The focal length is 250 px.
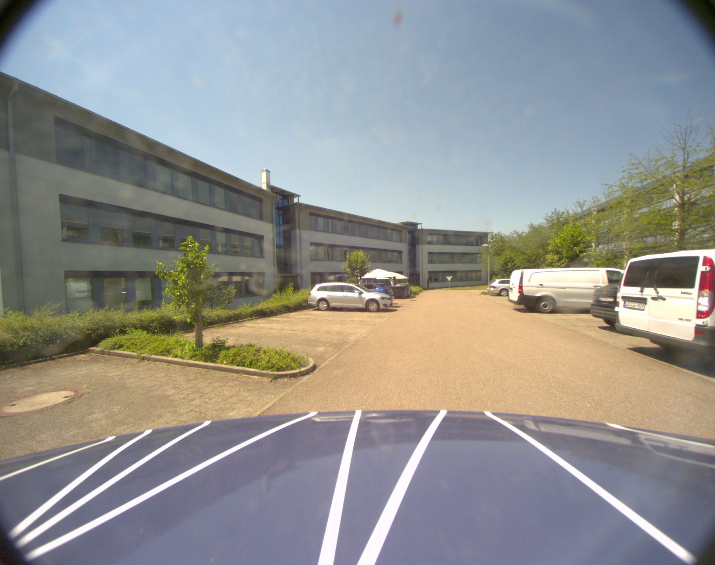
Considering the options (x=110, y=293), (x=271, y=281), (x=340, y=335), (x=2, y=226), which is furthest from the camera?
(x=271, y=281)

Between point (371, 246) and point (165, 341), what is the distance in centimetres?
2874

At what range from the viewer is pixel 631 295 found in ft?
15.5

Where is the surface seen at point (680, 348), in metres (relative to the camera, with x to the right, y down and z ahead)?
(4.88, 0.95, 3.81)

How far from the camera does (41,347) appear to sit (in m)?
4.98

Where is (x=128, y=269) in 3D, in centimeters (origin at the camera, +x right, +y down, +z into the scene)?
(-1166, -81, 1268)

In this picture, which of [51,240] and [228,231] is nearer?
[51,240]

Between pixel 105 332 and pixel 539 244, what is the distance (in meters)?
40.5

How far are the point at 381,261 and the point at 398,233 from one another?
606 centimetres

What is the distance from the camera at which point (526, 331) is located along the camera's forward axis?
774 centimetres

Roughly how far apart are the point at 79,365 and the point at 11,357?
897 millimetres

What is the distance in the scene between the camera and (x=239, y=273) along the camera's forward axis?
19.3 m

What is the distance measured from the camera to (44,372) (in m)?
4.62

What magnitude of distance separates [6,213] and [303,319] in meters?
11.5

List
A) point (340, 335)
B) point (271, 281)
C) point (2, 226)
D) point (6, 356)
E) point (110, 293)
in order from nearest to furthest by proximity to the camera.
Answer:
point (6, 356) → point (340, 335) → point (2, 226) → point (110, 293) → point (271, 281)

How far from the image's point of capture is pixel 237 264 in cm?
1918

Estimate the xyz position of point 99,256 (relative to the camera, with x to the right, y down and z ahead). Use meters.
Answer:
(-12.05, -1.33, 11.64)

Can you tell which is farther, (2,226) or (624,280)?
(2,226)

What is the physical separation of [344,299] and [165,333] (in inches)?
290

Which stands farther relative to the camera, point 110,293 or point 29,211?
point 110,293

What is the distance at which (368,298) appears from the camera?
12507mm

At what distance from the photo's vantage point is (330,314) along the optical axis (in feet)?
41.5

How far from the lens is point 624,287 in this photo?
5009 mm
